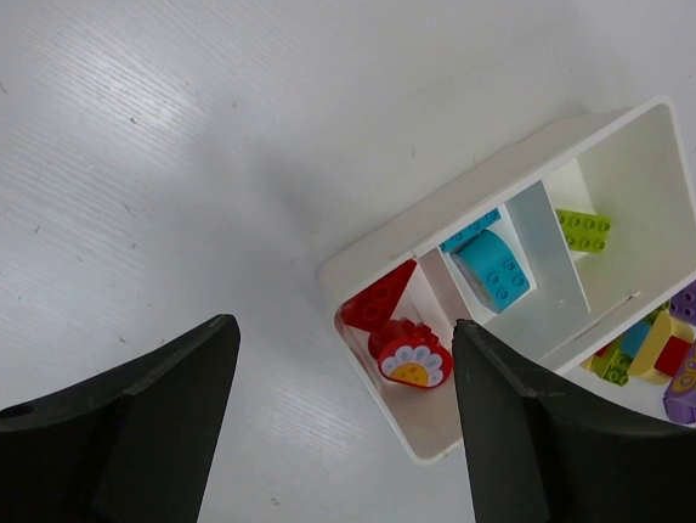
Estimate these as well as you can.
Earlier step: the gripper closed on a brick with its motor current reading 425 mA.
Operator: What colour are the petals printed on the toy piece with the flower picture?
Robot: White
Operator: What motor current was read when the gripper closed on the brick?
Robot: 425 mA
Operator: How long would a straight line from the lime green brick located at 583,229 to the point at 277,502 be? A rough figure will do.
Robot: 35 cm
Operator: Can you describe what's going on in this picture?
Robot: A divided container holding a few toy building bricks sits on a pale surface, with the bricks grouped by colour in separate compartments. More bricks in mixed colours lie just outside it at the right. Two dark gripper fingers reach in from the bottom of the view.
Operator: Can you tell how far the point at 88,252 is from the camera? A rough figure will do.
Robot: 32 cm
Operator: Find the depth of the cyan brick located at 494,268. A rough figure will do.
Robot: 35 cm
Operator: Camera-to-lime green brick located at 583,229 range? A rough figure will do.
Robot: 39 cm
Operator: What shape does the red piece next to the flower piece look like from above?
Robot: Roughly triangular
